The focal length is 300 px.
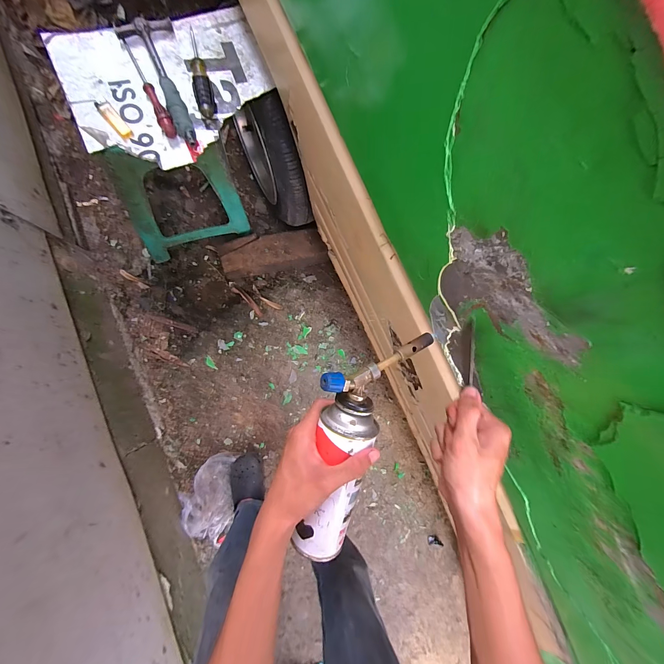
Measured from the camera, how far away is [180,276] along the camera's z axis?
1.00 m

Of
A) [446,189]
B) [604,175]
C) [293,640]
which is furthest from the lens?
[293,640]

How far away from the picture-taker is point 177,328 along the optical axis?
0.99 metres

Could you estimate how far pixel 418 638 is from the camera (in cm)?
101.3

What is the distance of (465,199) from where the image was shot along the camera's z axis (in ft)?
0.91

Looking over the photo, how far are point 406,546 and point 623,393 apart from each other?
1076mm

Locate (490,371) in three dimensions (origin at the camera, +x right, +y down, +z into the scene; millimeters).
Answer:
(187, 47, 356)

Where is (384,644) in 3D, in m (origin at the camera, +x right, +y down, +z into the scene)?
(0.082, 0.487, 0.469)

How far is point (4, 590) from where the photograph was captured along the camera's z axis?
0.40m

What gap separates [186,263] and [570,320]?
3.443ft

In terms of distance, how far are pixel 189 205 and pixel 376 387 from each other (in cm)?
91.0

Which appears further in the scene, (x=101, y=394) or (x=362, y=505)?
(x=362, y=505)

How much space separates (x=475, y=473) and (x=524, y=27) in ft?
1.10

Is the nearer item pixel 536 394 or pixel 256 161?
pixel 536 394

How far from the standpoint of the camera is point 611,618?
0.35 m

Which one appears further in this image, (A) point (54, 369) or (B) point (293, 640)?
(B) point (293, 640)

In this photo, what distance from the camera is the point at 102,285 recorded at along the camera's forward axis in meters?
0.92

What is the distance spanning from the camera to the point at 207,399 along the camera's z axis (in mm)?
984

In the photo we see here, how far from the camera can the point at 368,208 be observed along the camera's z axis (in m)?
0.44

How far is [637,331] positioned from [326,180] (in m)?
0.48

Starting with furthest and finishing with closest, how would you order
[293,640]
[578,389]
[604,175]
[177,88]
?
[293,640]
[177,88]
[578,389]
[604,175]

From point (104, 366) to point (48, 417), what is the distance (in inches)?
9.56

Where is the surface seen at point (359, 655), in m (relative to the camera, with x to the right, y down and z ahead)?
(0.042, 0.494, 0.461)
